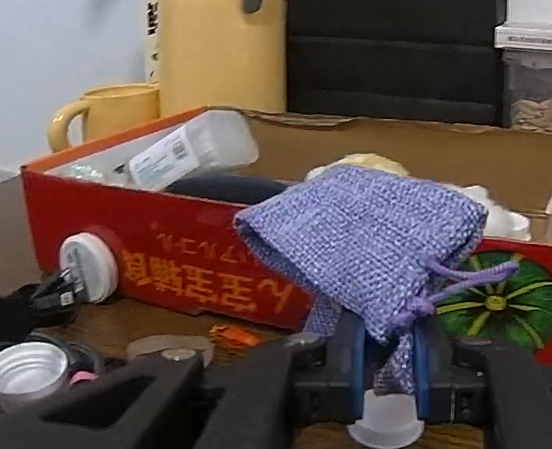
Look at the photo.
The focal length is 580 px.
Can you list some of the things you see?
A pouch, a red box, a yellow mug, a clear bottle and a white lid.
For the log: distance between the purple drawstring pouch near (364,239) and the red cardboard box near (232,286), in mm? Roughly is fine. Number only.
157
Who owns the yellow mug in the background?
I can't tell from the photo.
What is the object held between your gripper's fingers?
It is a purple woven drawstring pouch.
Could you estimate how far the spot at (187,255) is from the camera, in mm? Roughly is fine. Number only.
293
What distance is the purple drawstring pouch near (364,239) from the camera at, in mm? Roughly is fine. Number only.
138
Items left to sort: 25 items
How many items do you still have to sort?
25 items.
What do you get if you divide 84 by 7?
Dividing 84 by 7 gives 12.
